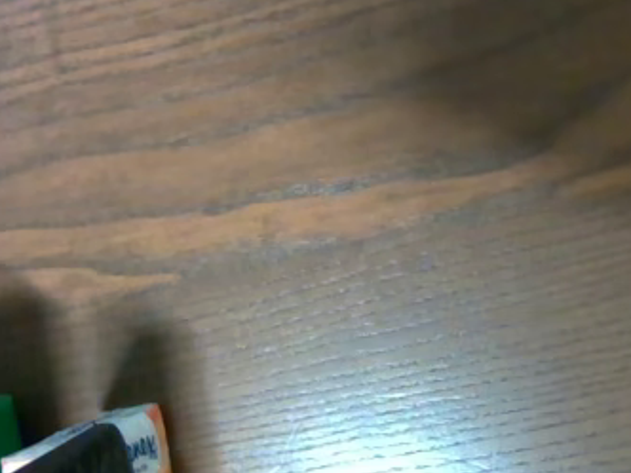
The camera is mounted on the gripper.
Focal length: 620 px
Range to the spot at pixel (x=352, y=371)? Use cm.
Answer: It's about 21.7 centimeters away.
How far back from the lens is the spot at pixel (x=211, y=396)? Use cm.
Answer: I'd estimate 23.2 centimeters.
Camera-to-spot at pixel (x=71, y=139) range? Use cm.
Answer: 24.6 centimeters or so.
